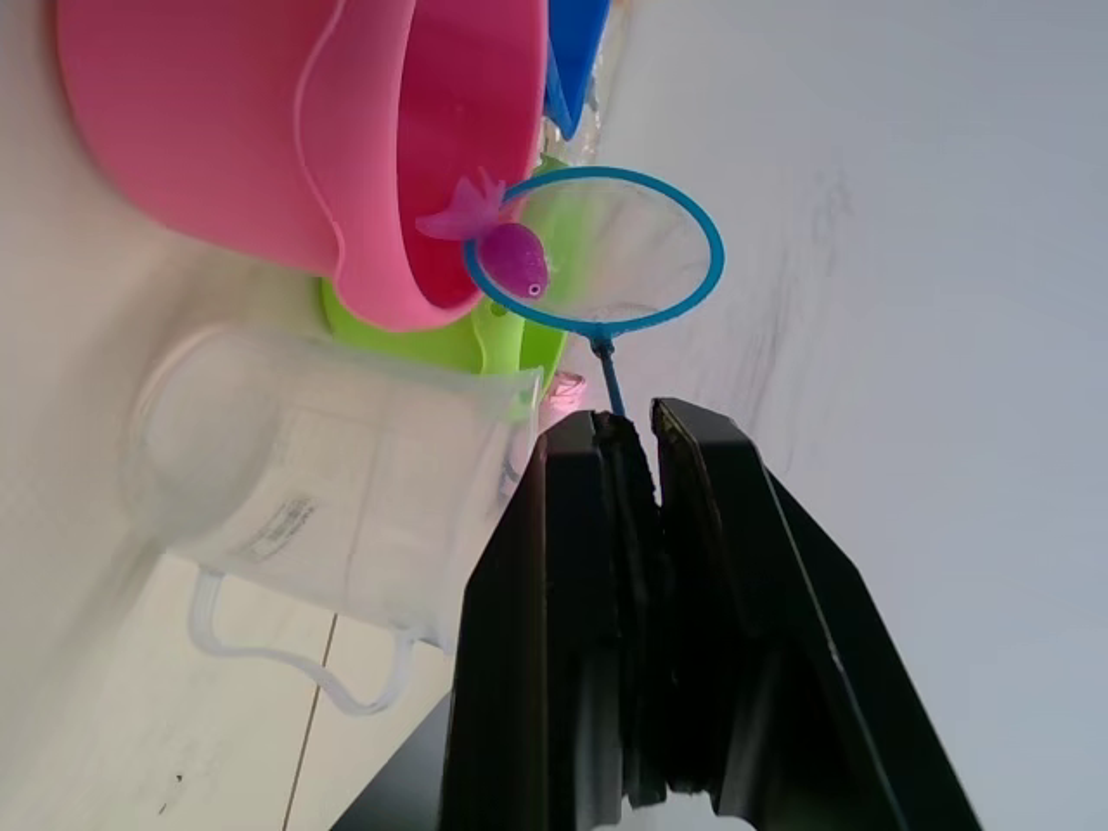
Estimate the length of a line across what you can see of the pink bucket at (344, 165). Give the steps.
Physical span ≈ 12.2 cm
Edges: (101, 165), (532, 165)
Apparent span = 532 - 101 = 431 px
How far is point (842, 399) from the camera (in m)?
0.702
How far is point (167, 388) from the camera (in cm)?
20.4
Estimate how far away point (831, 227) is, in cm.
70.4
